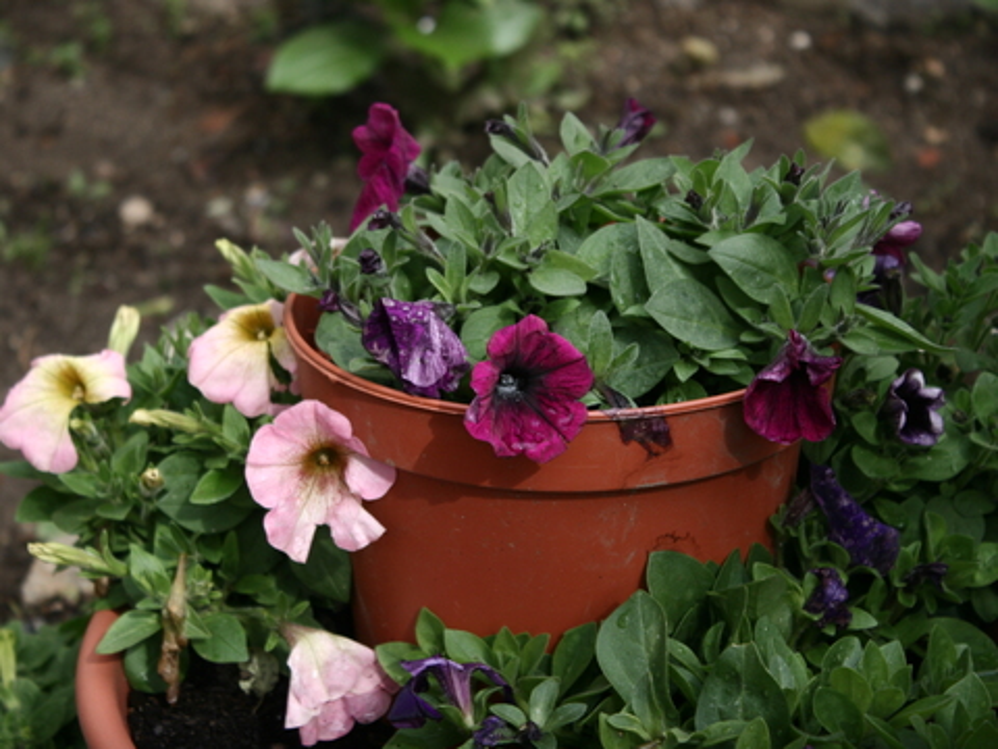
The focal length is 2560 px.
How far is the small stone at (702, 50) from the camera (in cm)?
405.5
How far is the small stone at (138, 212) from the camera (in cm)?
251.3
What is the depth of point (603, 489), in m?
1.24
